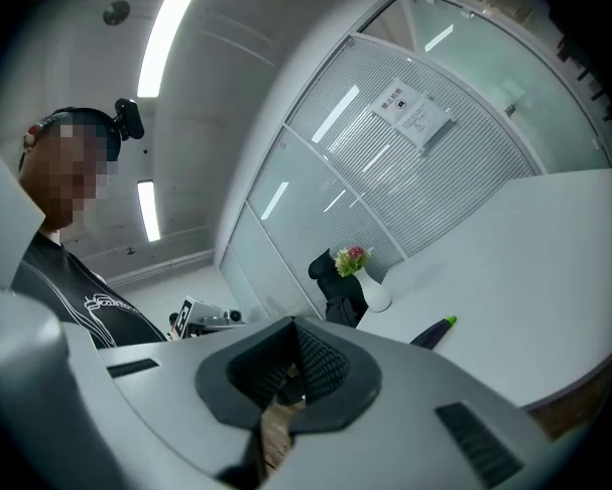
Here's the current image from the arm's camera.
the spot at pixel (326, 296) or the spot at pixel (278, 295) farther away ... spot at pixel (278, 295)
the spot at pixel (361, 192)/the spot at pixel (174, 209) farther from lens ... spot at pixel (174, 209)
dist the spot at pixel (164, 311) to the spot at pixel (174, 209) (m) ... 2.21
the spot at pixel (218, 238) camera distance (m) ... 2.99
